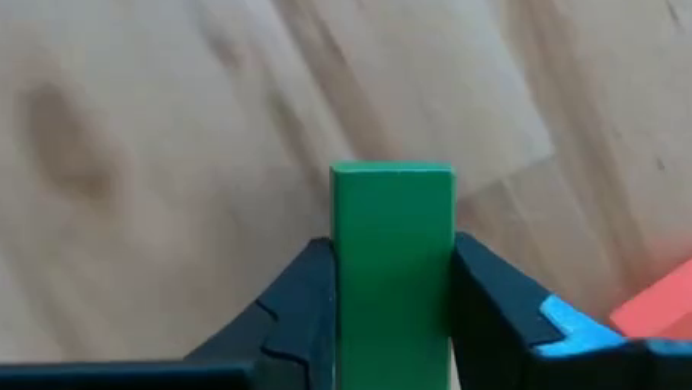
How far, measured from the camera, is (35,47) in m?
0.120

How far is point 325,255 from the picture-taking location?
0.095 m

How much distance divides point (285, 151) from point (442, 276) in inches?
2.07

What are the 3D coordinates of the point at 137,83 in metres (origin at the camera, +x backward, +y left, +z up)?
(-0.120, 0.051, 0.028)

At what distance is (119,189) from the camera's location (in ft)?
0.412

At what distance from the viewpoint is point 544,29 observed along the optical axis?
0.113m

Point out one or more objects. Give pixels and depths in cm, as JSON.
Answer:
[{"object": "green bar", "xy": [390, 285], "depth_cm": 9.6}]

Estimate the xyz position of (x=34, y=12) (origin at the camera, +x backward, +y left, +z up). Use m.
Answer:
(-0.118, 0.077, 0.045)

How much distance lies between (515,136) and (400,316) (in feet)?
0.173

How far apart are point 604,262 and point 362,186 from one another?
6.9 centimetres

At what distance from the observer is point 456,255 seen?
3.72 inches

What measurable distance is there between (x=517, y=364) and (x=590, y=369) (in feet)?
0.049

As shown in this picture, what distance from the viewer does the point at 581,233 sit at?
0.122 meters

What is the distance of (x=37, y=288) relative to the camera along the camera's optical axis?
0.433 feet

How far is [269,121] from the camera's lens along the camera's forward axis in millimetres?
121
